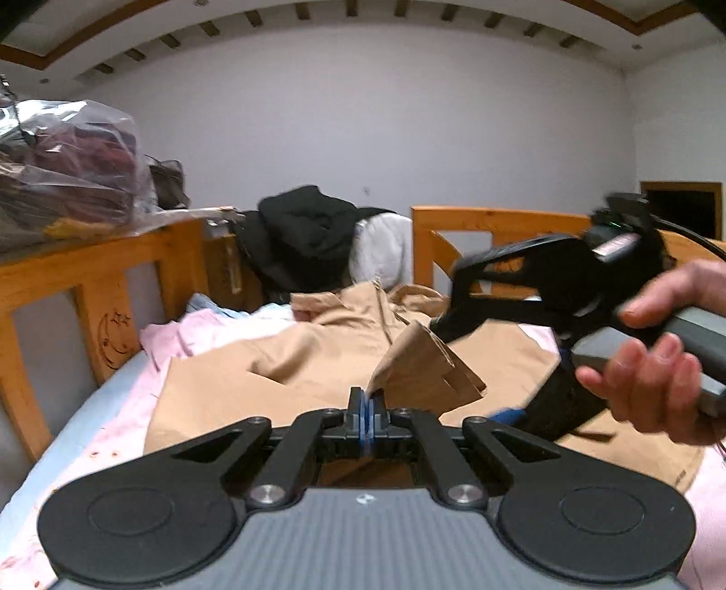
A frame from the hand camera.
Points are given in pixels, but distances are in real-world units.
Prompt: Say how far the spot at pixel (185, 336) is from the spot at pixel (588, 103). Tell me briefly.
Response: I'd say 296.0 cm.

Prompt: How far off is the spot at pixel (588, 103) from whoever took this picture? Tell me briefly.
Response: I'd say 185.9 cm.

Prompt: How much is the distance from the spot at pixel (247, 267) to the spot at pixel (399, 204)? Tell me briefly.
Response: ~126.8 cm

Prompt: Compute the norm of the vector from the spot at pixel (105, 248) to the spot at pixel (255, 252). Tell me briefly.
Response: They're about 59.2 cm apart.

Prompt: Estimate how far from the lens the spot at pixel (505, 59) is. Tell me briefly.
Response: It's roughly 176.5 cm from the lens.

